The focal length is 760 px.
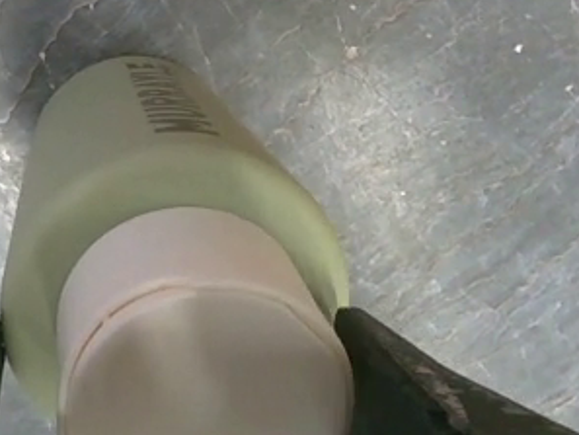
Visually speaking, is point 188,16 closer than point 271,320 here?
No

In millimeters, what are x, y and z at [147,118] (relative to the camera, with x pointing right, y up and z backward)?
(-31, 22, -165)

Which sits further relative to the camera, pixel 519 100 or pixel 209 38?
pixel 519 100

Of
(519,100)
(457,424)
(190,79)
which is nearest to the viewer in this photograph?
(457,424)

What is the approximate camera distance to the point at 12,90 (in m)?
0.239

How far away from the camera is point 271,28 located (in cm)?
25.5

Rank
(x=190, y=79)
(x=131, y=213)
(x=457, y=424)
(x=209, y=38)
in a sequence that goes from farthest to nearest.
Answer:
1. (x=209, y=38)
2. (x=190, y=79)
3. (x=131, y=213)
4. (x=457, y=424)

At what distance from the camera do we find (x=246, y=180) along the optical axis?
0.467 ft

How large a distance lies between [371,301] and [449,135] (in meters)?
0.069

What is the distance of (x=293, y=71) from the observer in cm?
26.2

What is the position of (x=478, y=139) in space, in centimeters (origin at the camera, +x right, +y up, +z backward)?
(6.7, 2.8, -28.9)

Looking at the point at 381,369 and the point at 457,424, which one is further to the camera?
the point at 381,369

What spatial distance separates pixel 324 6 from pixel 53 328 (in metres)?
0.160

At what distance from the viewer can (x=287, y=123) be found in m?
0.268

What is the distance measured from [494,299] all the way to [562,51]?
9.7 cm

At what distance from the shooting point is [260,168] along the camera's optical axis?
145 millimetres

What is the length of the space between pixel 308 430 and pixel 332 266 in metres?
0.039

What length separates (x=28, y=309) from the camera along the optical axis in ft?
0.449

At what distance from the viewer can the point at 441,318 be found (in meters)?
0.312

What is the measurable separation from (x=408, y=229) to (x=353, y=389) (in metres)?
0.174

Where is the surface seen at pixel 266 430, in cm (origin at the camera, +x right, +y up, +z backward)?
(-0.4, -3.4, -12.1)

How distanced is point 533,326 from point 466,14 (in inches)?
5.18

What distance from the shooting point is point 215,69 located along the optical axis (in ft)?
0.834
